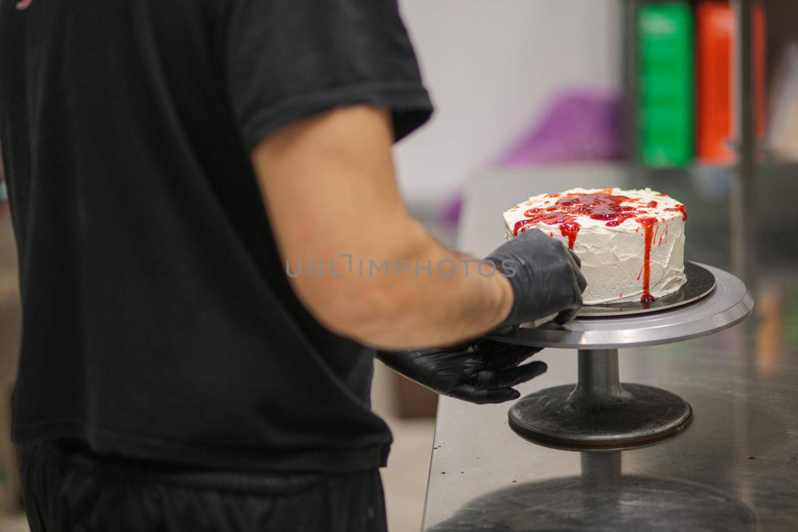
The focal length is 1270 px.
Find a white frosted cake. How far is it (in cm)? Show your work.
Position in the image: (613, 239)
Opposite edges: (515, 206), (683, 263)
Size in pixels = √((683 - 515)² + (263 - 206)²) = 177 px
True size ≈ 20.2 cm
Distance = focal length × true size / size in pixels = 1270 × 20.2 / 177 = 144.9 cm
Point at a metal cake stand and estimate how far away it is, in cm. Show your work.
Position in the image: (602, 380)
Opposite edges: (520, 432), (745, 291)
Size in pixels = √((745 - 520)² + (432 - 291)²) = 266 px
True size ≈ 30.5 cm
Distance = focal length × true size / size in pixels = 1270 × 30.5 / 266 = 145.6 cm
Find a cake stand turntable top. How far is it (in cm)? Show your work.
Position in the image: (646, 325)
Opposite edges: (493, 337), (751, 301)
Size in pixels = √((751 - 493)² + (337 - 301)²) = 260 px
True size ≈ 27.9 cm
Distance = focal length × true size / size in pixels = 1270 × 27.9 / 260 = 136.3 cm
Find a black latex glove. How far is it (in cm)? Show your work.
Position in the image: (469, 368)
Opposite edges: (377, 356), (542, 372)
Size in pixels = √((542 - 377)² + (372 - 356)²) = 166 px
True size ≈ 18.9 cm
Distance = focal length × true size / size in pixels = 1270 × 18.9 / 166 = 144.6 cm
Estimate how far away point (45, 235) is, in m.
1.256
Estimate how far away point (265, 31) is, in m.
1.124
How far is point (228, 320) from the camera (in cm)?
123.0
